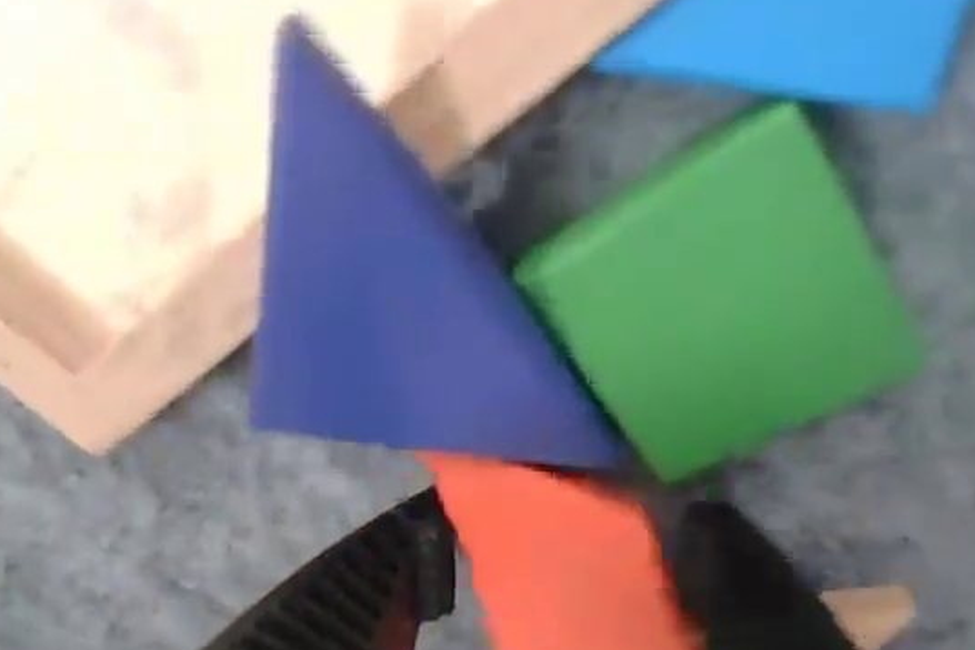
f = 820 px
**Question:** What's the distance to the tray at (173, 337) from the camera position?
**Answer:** 10.0 cm

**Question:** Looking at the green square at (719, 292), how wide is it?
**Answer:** 3.4 cm

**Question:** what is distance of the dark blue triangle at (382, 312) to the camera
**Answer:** 7.4 cm

